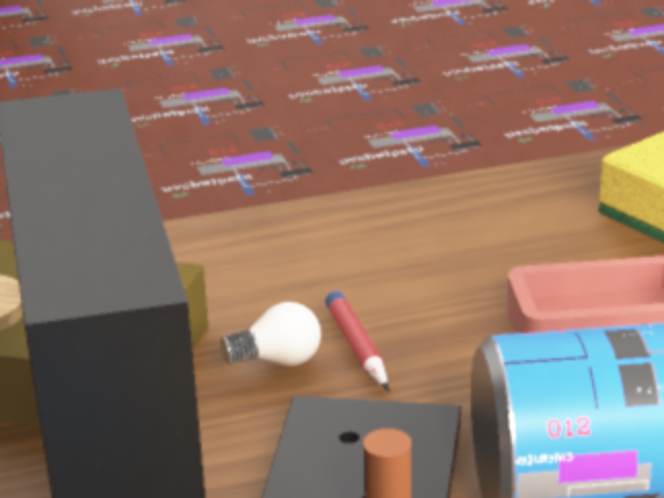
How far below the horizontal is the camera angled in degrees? 28
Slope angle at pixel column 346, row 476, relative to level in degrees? 0
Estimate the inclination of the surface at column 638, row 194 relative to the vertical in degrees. 0
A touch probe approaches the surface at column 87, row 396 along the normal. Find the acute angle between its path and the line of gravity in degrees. 90
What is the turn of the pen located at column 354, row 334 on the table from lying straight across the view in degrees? 74
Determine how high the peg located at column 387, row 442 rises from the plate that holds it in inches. 2
